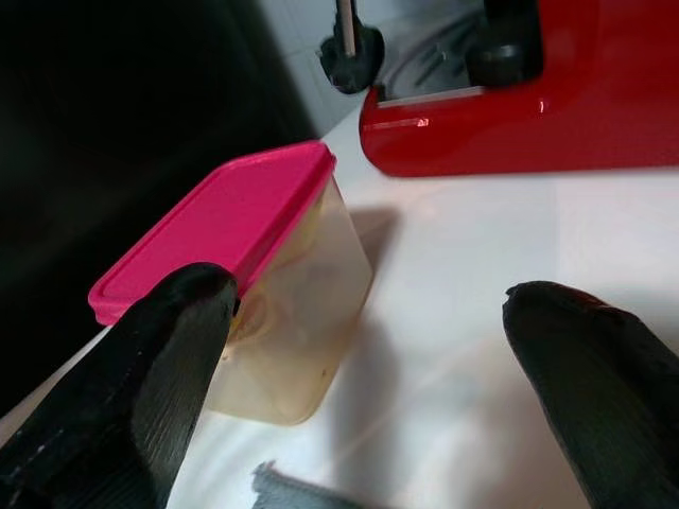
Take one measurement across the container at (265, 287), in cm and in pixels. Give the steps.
Real span ≈ 9.6 cm
Opposite edges: (181, 203), (340, 362)
Span in the image = sqrt((340 - 181)^2 + (362 - 203)^2) = 225 px
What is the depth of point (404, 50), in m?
0.324
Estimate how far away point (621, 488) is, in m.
0.066
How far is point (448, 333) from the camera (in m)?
0.155
